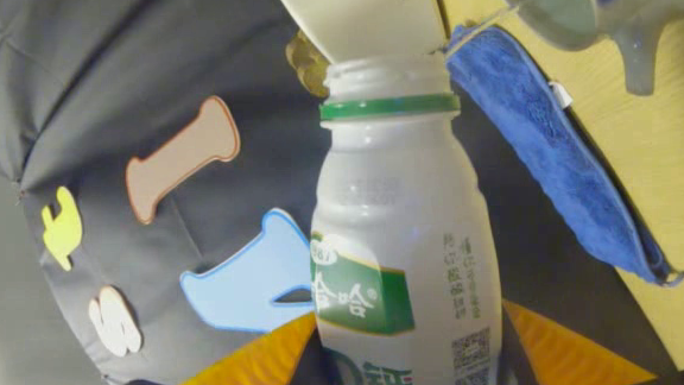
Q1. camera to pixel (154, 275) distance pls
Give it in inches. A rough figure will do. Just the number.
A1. 30

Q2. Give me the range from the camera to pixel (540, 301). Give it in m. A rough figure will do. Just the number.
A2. 0.51

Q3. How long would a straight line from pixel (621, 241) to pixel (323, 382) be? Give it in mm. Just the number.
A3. 343

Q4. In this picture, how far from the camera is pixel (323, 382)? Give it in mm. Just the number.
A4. 114

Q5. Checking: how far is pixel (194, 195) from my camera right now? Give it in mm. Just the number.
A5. 704

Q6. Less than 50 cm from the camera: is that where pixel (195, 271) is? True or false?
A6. false

